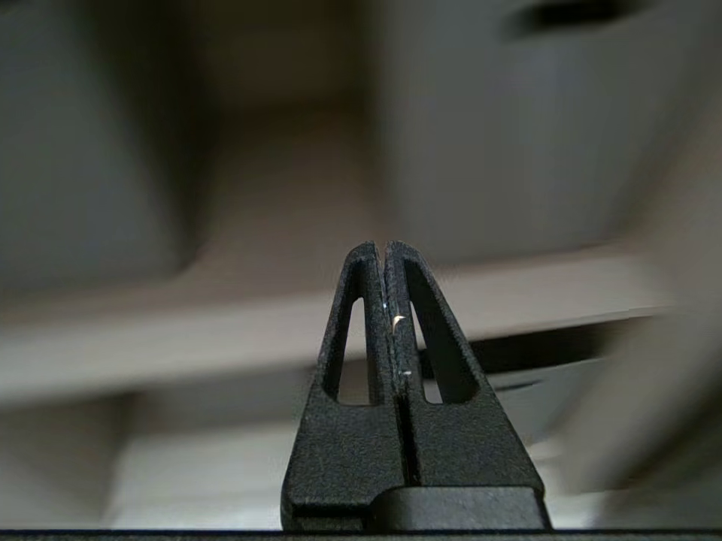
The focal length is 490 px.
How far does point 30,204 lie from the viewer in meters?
0.421

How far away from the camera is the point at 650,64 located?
33.4 centimetres

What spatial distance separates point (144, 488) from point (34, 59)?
2.327 feet

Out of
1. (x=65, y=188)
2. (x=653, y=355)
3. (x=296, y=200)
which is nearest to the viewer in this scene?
(x=65, y=188)

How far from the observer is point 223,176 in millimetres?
667

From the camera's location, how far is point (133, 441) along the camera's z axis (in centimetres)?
84.6

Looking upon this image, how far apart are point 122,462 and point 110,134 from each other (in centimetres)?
65.6

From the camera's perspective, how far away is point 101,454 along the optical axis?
2.529ft

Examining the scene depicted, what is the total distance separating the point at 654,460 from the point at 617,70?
1.585 ft

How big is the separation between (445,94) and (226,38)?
1.508ft

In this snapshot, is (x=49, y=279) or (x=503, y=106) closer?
(x=503, y=106)

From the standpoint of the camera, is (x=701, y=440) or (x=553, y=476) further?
(x=553, y=476)

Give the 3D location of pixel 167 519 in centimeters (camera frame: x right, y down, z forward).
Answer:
(-30.7, 39.5, 75.7)

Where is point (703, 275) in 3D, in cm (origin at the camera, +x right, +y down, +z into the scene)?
(27.8, 0.4, 40.5)

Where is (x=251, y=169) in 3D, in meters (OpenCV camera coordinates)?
(-0.153, -0.140, 0.674)

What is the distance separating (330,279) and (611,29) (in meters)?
0.333

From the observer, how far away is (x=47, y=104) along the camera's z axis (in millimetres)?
352

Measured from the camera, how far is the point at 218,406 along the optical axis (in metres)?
0.759

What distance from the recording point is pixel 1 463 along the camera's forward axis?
1.825 feet

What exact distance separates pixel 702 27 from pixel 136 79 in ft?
1.447

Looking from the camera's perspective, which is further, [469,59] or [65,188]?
[65,188]

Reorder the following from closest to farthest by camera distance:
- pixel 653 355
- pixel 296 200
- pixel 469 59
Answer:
pixel 469 59
pixel 653 355
pixel 296 200

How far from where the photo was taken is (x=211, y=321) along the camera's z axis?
0.507m
